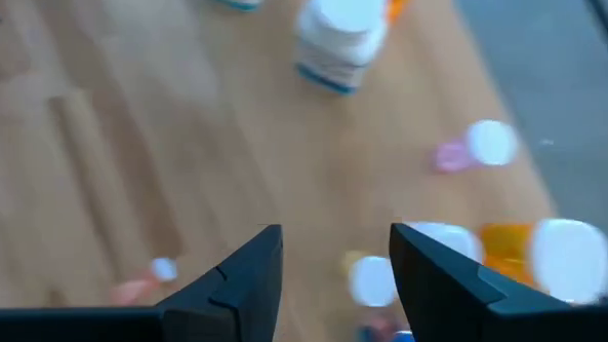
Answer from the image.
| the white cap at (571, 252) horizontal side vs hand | Right |
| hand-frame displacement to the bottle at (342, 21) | Right 0.006 m, up 0.073 m and forward 0.092 m |
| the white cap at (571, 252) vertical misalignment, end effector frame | Down 0.046 m |
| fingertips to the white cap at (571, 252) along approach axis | 0.061 m |
